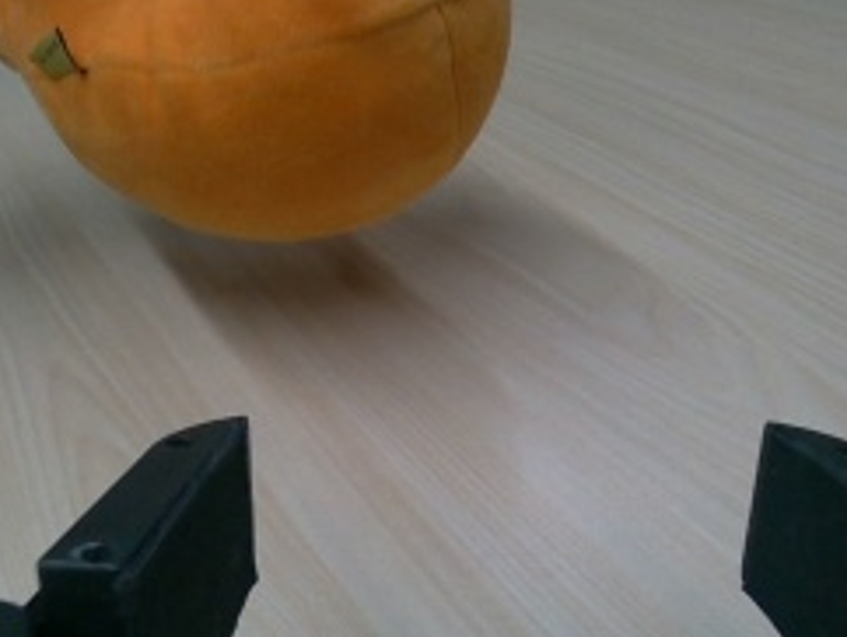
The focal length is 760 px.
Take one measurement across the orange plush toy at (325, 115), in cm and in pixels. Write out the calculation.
Actual span ≈ 12.2 cm
Endpoints: (50, 115), (484, 115)
Span in pixels = 484 - 50 = 434 px
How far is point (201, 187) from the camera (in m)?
0.207
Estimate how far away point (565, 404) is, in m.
0.231
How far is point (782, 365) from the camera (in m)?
0.234
